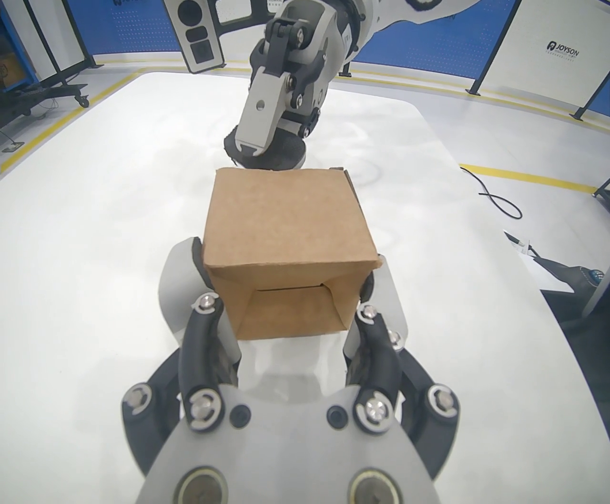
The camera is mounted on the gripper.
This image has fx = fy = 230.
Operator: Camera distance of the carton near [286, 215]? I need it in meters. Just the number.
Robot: 0.111
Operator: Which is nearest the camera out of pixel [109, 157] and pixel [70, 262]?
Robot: pixel [70, 262]
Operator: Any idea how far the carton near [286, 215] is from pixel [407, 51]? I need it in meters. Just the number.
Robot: 3.320
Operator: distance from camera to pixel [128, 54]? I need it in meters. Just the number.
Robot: 2.387
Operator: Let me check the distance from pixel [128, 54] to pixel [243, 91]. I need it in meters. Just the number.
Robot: 3.297
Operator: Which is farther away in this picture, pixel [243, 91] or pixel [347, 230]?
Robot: pixel [243, 91]
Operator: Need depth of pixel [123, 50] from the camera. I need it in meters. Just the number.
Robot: 2.360
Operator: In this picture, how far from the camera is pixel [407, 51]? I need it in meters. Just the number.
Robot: 2.292
